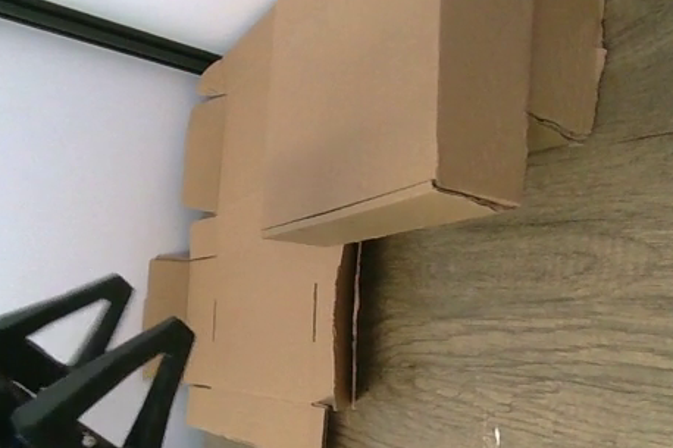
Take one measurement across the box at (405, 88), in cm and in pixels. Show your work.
Physical size ≈ 22.1 cm
Opposite edges: (272, 88), (595, 88)
Size in pixels = 595 − 272 = 323 px
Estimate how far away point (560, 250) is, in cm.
35.5
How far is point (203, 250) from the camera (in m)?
0.823
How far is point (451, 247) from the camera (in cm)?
43.5
